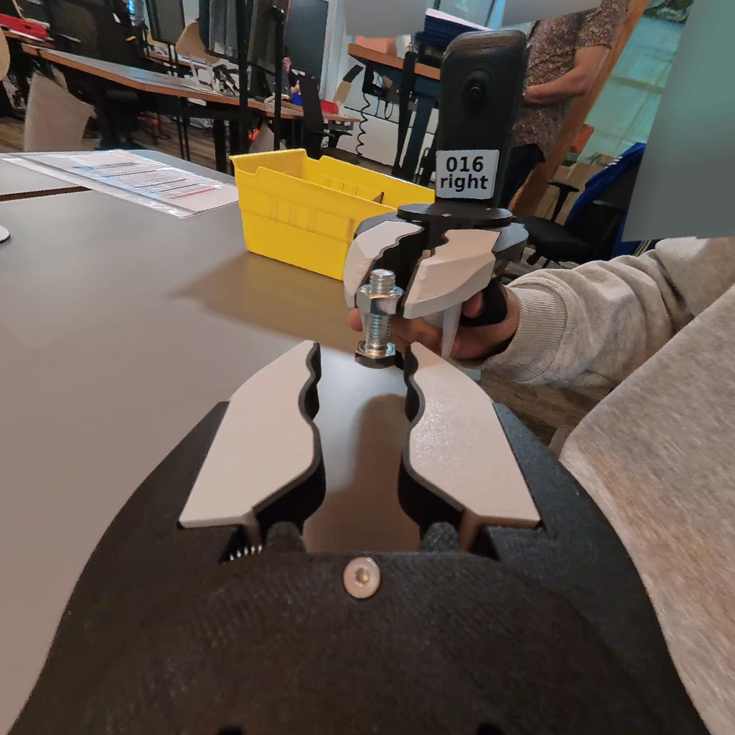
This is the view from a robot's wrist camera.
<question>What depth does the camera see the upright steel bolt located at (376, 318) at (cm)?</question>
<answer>12.1</answer>
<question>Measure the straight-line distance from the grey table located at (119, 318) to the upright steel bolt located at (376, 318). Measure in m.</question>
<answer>0.252</answer>
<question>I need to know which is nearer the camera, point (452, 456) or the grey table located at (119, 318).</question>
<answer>point (452, 456)</answer>
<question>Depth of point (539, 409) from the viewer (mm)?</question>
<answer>1482</answer>
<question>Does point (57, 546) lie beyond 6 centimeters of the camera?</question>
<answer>yes</answer>
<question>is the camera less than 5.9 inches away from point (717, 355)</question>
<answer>no</answer>
